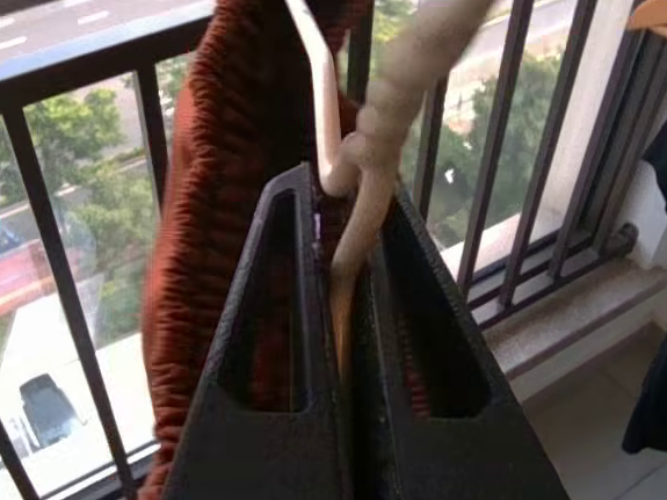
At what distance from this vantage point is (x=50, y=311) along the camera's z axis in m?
0.799

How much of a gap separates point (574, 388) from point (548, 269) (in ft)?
0.831

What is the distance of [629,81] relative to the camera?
125.7cm

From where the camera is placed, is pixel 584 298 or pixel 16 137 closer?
pixel 16 137

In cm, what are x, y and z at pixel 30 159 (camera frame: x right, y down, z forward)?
(-26.4, -7.8, 63.3)

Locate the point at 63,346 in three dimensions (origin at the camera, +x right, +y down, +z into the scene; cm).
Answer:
(-31.0, 11.2, 84.2)

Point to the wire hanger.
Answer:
(323, 85)

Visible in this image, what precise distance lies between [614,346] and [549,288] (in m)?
0.253

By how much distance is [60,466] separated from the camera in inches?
38.85

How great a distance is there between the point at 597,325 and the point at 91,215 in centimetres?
101.5

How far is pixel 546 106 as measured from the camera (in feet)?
3.983

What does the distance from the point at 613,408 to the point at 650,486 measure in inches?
5.96

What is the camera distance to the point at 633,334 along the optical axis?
5.223 feet

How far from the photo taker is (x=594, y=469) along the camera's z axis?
142.1 centimetres

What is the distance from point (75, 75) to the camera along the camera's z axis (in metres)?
0.601

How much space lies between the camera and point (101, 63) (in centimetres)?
60.8

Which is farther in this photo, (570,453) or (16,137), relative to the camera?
(570,453)

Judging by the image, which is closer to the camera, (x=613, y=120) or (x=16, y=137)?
(x=16, y=137)
